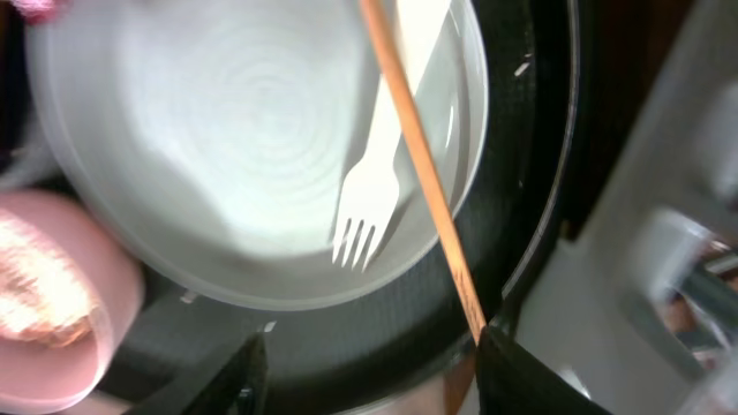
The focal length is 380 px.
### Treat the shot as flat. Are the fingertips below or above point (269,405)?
Above.

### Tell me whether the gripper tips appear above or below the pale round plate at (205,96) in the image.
Below.

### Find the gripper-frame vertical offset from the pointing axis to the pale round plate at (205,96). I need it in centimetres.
4.5 cm up.

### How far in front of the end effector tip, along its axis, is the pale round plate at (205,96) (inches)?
4.4 in.

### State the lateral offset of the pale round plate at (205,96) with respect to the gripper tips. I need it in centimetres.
7.7 cm to the left.

